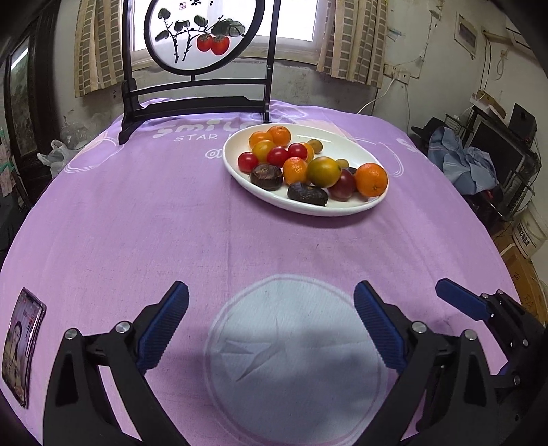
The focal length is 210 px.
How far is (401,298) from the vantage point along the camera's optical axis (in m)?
0.186

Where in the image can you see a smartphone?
(21, 347)

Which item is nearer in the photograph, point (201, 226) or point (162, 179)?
point (201, 226)

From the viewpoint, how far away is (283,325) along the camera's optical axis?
16.6cm

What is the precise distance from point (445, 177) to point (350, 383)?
1.751 feet

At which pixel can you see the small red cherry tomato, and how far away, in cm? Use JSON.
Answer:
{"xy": [247, 162], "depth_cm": 27.7}

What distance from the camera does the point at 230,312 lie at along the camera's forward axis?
169 millimetres

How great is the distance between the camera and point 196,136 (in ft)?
1.211

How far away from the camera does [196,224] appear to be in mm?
230

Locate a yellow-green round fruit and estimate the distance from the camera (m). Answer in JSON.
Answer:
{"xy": [323, 171], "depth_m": 0.229}

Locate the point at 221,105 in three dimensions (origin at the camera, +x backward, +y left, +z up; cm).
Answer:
(-42.4, 11.4, 28.0)

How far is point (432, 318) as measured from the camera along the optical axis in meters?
0.167

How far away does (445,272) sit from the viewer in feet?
0.679

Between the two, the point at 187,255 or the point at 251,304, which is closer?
the point at 251,304

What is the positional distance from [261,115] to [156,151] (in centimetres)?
27.2

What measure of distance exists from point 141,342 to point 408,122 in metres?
1.521

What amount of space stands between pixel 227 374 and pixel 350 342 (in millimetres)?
107

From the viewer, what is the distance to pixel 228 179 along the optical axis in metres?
0.290

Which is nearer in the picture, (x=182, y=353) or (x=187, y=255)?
(x=182, y=353)

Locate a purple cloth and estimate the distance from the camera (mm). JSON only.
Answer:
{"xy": [137, 223], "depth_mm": 221}

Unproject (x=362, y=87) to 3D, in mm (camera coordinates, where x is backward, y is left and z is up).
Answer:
(-897, -507, 763)

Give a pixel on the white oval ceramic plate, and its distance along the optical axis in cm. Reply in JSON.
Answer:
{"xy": [349, 209], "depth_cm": 22.0}
